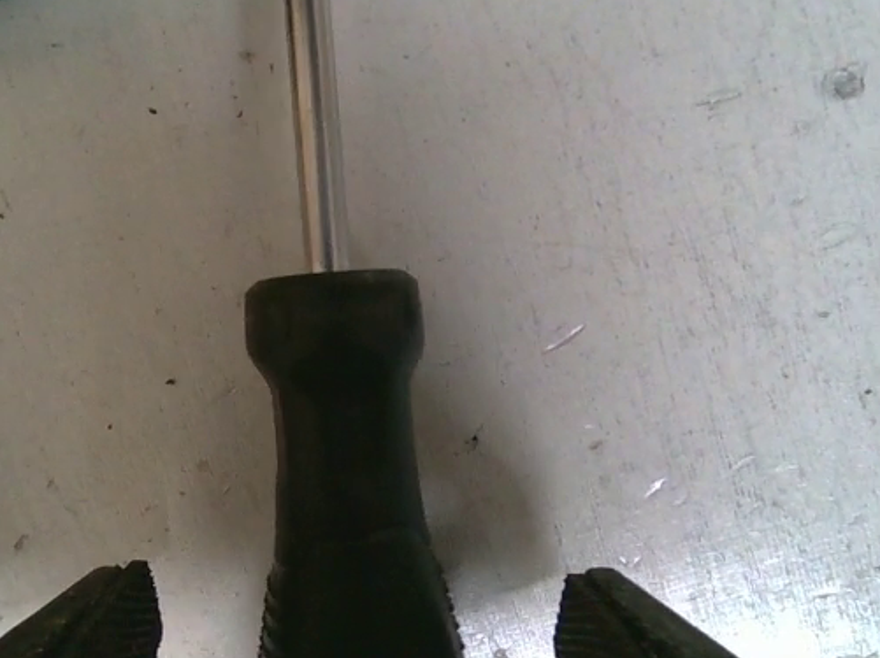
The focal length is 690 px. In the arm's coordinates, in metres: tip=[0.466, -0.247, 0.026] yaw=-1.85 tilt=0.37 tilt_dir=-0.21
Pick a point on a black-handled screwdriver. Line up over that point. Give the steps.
Black-handled screwdriver: at (343, 413)
Going straight down, the gripper lands at: (363, 608)
Error right in the picture ≈ -0.002 m
Error up in the picture ≈ 0.029 m
Picture right, in the arm's axes = (cos(yaw), sin(yaw)) = (cos(-1.85), sin(-1.85)) = (-0.276, -0.961)
Picture up, in the arm's axes = (-sin(yaw), cos(yaw)) = (0.961, -0.276)
Move = error right × picture right + error up × picture up = -0.002 × (-0.276, -0.961) + 0.029 × (0.961, -0.276) = (0.028, -0.006) m
Goal = tip + move = (0.466, -0.247) + (0.028, -0.006) = (0.494, -0.253) m
Distance to move = √(0.028² + (-0.006)²) = 0.029 m
Lined up already (within 0.02 m)? 0.029 ≥ 0.02, so no
